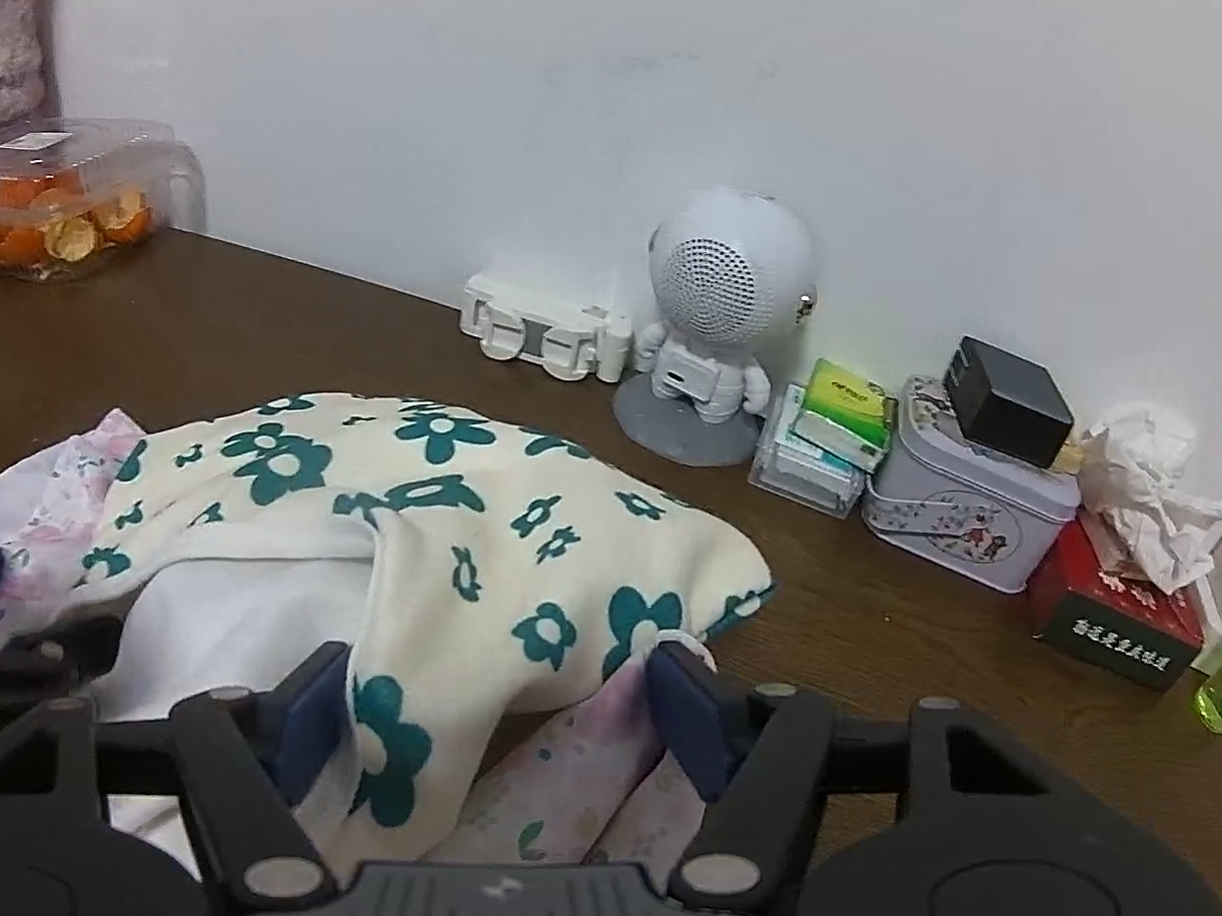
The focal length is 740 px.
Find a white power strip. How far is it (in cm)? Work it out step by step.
Position in the image: (564, 339)
Opposite edges: (462, 311), (627, 356)
Apparent span = sqrt((627 - 462)**2 + (356 - 311)**2) = 171 px
Real span ~ 10.3 cm
Depth = focal length * real span / apparent span = 740 * 10.3 / 171 = 44.6 cm
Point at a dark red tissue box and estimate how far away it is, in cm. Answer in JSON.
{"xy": [1120, 624], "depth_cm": 27.1}
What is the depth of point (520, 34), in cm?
36.2
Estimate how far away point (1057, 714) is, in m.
0.26
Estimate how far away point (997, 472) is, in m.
0.30
